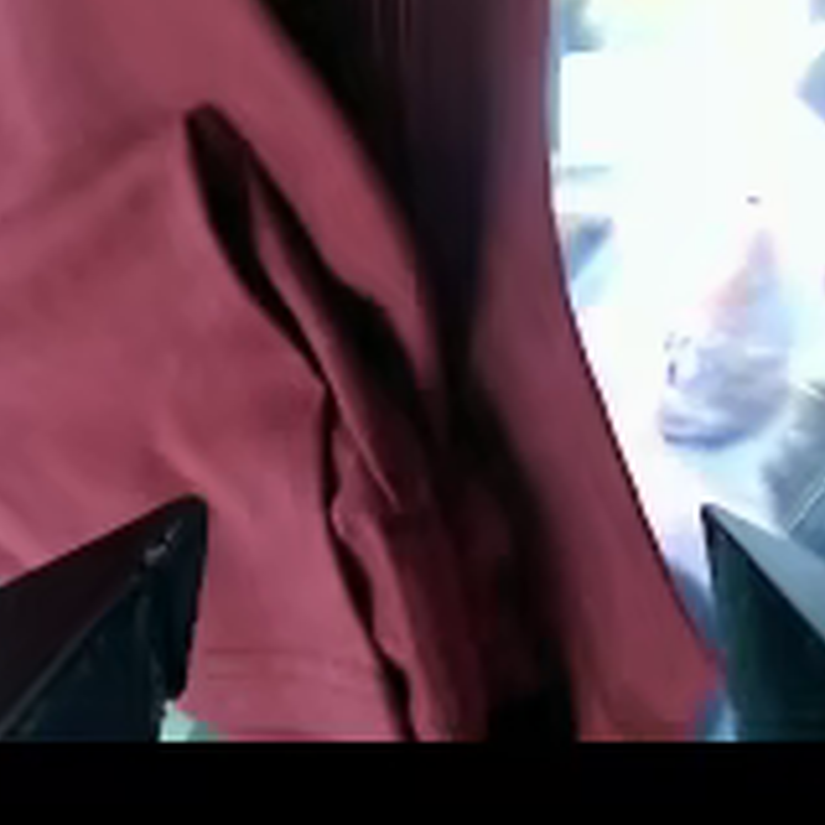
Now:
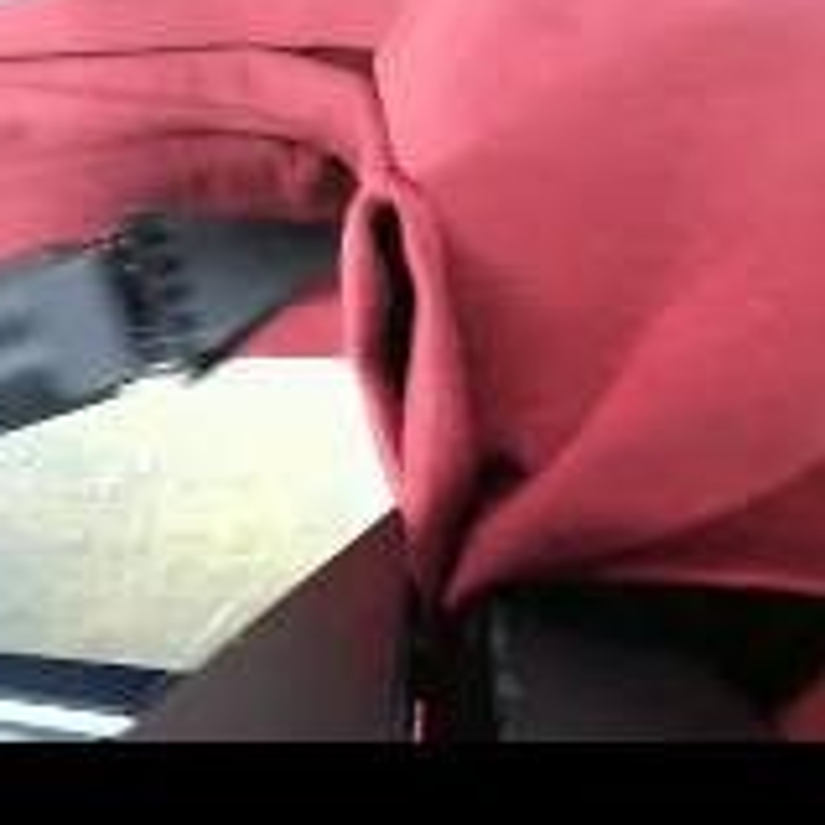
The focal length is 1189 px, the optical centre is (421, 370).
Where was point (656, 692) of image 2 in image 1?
on the gripper
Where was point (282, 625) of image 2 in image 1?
on the gripper
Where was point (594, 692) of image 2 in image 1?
on the gripper
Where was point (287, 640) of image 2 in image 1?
on the gripper
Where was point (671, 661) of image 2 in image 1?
on the gripper
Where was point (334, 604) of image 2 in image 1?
on the gripper
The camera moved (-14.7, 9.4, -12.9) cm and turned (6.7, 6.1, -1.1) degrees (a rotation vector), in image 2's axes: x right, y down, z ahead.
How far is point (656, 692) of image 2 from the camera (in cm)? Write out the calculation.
Match in image 1: it moves with the camera, so can't triangulate
Depth ~ 10.6 cm
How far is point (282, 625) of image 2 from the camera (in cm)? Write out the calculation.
Match in image 1: it moves with the camera, so can't triangulate
Depth ~ 12.3 cm
